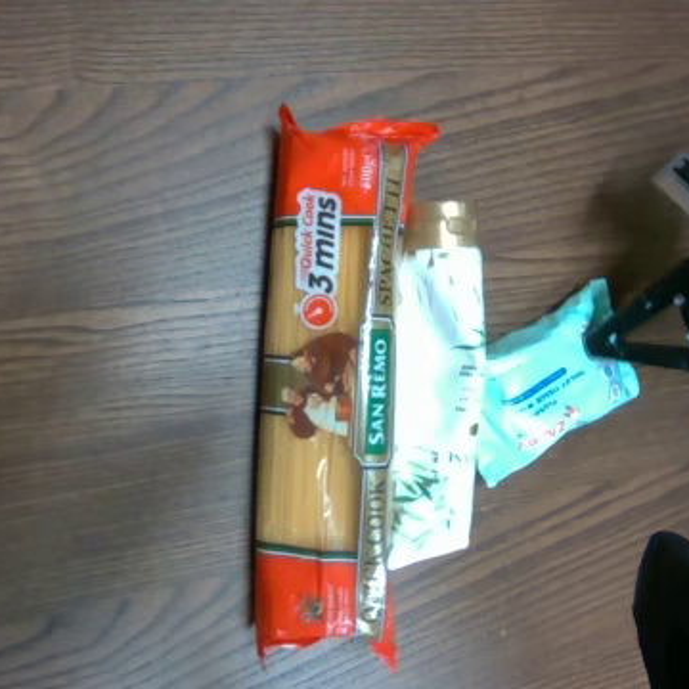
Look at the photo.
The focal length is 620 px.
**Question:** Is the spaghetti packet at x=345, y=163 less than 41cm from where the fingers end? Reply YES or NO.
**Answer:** YES

